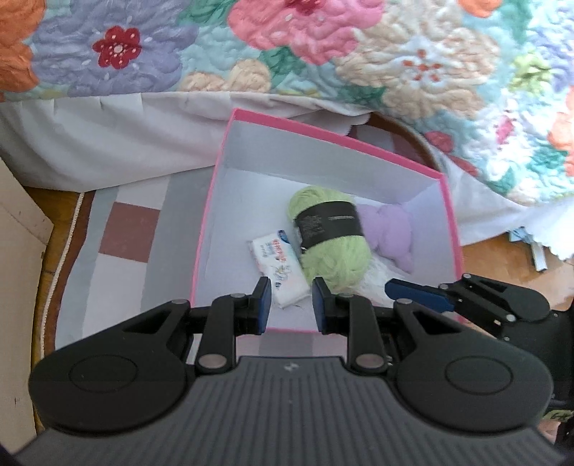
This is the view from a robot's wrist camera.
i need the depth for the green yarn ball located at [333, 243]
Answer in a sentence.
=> From where the picture was taken, the green yarn ball located at [333, 243] is about 27cm away.
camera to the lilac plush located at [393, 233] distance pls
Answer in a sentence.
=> The lilac plush located at [393, 233] is at a depth of 34cm.
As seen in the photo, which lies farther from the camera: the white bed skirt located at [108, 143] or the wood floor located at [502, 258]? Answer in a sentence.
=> Between the wood floor located at [502, 258] and the white bed skirt located at [108, 143], the one that lies farther from the camera is the wood floor.
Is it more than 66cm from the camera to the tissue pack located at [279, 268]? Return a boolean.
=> false
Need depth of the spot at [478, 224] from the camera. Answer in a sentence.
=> From the lens, the spot at [478, 224] is about 38cm away.
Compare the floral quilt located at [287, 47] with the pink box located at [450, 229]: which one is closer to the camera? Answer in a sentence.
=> Of the floral quilt located at [287, 47] and the pink box located at [450, 229], the shallower in depth is the floral quilt.
